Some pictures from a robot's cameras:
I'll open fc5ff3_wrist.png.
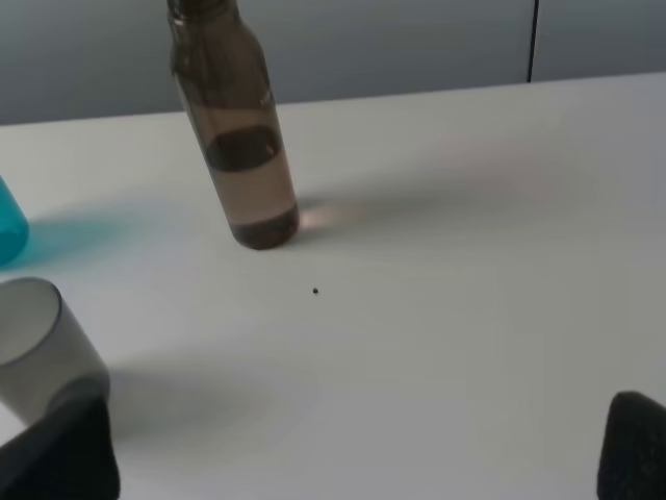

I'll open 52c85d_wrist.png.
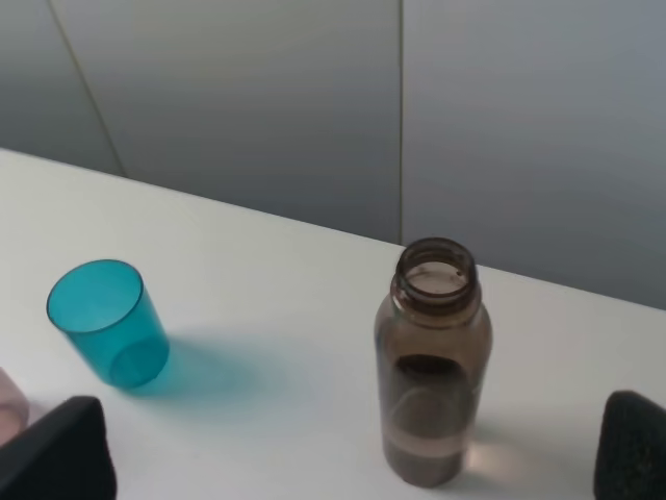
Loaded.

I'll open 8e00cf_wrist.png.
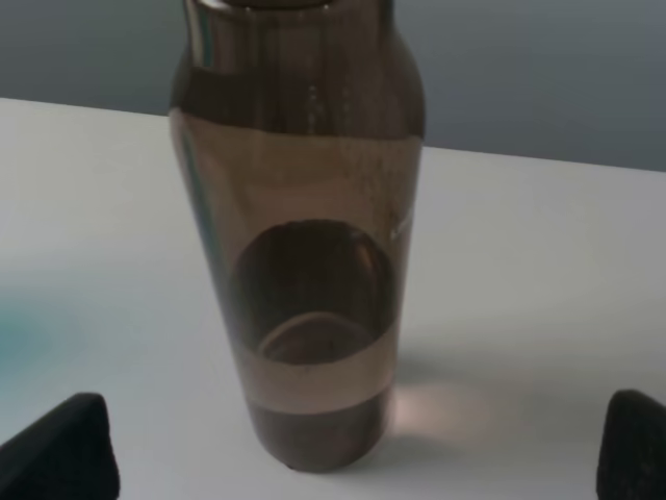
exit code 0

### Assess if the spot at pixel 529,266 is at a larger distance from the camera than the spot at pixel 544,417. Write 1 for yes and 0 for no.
1

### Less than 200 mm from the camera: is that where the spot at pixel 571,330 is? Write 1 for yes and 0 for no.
0

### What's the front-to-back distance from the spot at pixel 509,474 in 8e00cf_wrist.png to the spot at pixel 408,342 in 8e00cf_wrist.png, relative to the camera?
~45 mm

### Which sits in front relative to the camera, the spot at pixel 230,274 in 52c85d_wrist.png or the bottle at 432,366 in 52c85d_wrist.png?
the bottle at 432,366 in 52c85d_wrist.png

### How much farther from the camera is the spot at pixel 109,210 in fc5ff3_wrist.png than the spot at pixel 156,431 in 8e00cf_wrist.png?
310 mm

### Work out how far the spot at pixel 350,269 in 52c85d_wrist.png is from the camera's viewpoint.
~609 mm

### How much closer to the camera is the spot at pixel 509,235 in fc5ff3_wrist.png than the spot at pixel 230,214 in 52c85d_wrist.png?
136 mm

